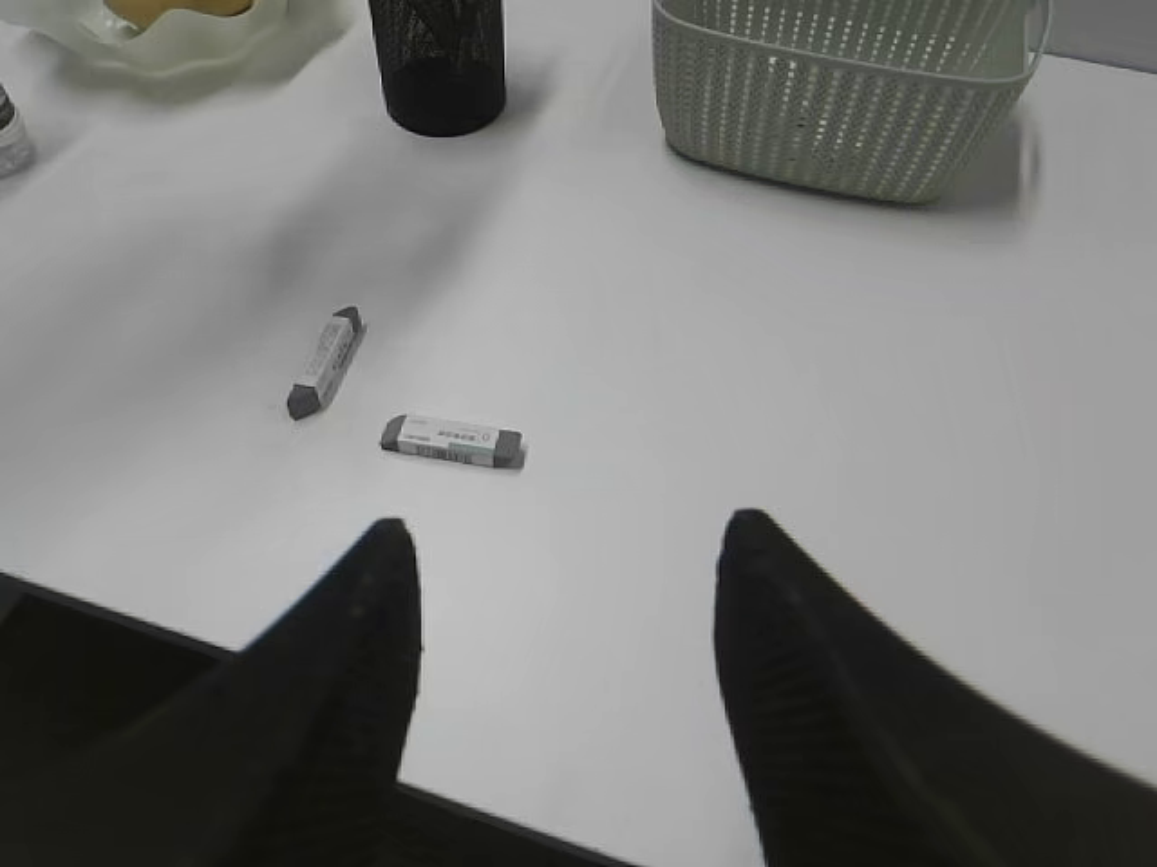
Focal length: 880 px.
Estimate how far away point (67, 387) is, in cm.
41.1
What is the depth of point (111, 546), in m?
0.36
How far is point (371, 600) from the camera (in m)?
0.09
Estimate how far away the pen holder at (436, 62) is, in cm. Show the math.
True size ~ 7.0 cm
Opposite edges: (380, 68), (503, 68)
Size in the image = 503 - 380 = 123 px
Depth = focal length * true size / size in the image = 880 * 7.0 / 123 = 50.1 cm
